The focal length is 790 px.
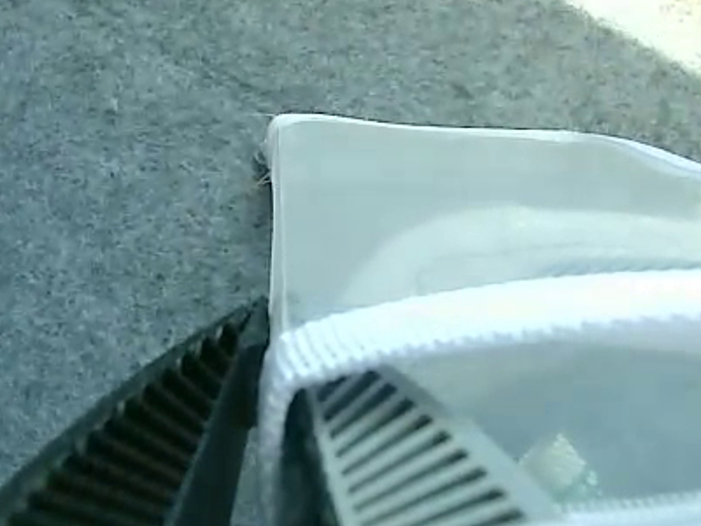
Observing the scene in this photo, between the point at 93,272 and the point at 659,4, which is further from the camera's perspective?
the point at 659,4

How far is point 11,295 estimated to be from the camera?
10.93 inches

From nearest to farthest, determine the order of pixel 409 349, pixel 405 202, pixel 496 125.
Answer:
1. pixel 409 349
2. pixel 405 202
3. pixel 496 125

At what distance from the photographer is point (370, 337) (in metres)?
0.117

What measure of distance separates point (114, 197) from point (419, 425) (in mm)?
212

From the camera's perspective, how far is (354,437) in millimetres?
105

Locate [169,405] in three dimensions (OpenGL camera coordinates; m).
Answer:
(-0.025, -0.020, -0.111)

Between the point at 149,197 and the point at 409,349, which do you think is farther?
the point at 149,197

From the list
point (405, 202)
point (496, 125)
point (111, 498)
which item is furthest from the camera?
point (496, 125)

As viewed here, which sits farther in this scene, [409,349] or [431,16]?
[431,16]

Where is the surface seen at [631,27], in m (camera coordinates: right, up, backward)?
(0.114, 0.096, -0.325)

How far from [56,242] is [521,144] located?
6.88 inches

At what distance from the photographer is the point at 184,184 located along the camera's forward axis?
0.961 ft

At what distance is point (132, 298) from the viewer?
0.281m

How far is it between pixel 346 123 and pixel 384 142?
0.063ft

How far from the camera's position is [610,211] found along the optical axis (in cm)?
28.9

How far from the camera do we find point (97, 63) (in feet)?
0.990

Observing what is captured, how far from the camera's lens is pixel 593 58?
0.320 metres

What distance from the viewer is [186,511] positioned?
94mm

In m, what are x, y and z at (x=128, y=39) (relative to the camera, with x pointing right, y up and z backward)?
(-0.088, 0.089, -0.306)

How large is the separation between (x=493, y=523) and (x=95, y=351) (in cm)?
21.4

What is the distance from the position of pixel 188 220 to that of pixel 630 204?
0.160m

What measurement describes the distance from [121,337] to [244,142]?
0.086 m
